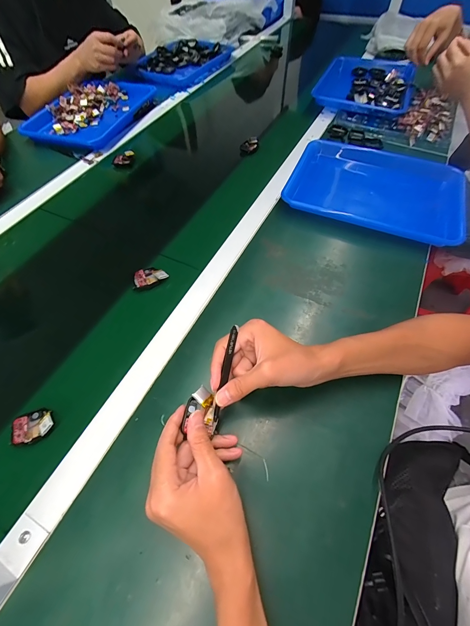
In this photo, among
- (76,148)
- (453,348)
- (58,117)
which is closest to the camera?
(453,348)

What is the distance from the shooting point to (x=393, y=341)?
348 millimetres

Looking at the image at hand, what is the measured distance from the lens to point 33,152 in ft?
2.402

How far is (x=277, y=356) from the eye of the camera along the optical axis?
0.305 meters

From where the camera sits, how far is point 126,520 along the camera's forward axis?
0.304 meters

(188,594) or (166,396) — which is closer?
(188,594)

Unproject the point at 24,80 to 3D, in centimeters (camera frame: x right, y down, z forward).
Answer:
(-60.8, -67.3, 82.2)

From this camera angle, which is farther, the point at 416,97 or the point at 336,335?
the point at 416,97

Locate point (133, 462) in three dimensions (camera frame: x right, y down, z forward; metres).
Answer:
(-0.119, 0.176, 0.335)

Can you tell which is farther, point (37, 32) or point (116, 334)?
point (37, 32)

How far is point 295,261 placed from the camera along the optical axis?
0.502 m

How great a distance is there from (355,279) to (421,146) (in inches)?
18.56

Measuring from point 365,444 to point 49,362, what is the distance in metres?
1.124

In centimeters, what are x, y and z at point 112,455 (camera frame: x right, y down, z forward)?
(-14.6, 17.0, 33.9)

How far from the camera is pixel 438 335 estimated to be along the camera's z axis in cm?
36.1

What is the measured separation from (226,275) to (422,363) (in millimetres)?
305

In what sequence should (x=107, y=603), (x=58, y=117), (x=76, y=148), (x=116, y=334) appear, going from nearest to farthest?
(x=107, y=603) < (x=116, y=334) < (x=76, y=148) < (x=58, y=117)

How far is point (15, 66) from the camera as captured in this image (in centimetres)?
80.3

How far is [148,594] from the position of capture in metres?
0.273

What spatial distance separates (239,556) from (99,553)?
15.3 cm

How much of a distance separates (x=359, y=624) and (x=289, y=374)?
25.4cm

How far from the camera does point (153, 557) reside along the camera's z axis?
28.9 cm

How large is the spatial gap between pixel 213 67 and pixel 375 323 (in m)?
1.026
